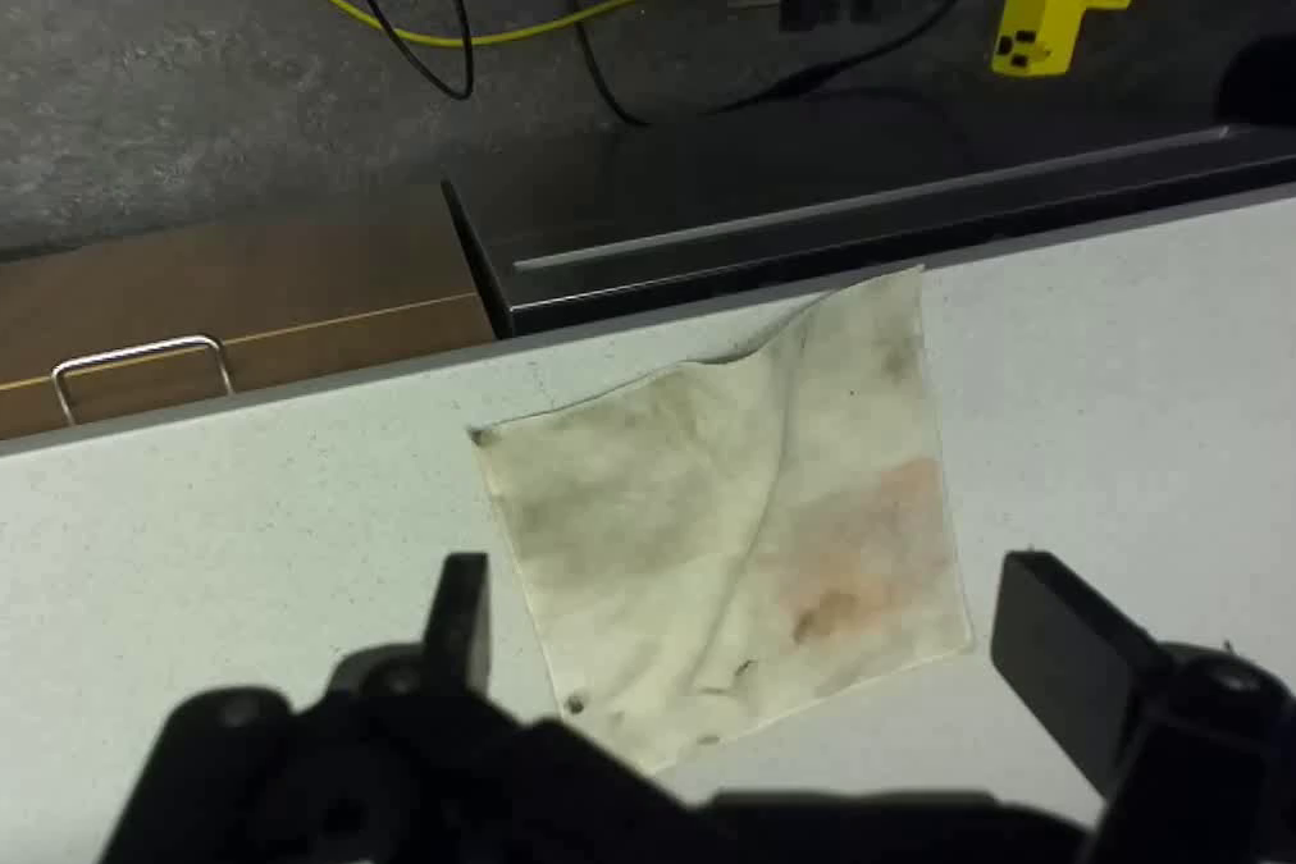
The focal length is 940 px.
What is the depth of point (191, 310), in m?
0.81
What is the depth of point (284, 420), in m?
0.52
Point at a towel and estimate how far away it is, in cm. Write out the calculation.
Location: (721, 497)
Opposite edges: (532, 614), (938, 457)
Size in the image = √((938 − 532)² + (614 − 457)²) = 435 px
Real size ≈ 27.4 cm
Depth = focal length × real size ÷ size in the image = 940 × 27.4 ÷ 435 = 59.2 cm
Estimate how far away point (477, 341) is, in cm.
60.4
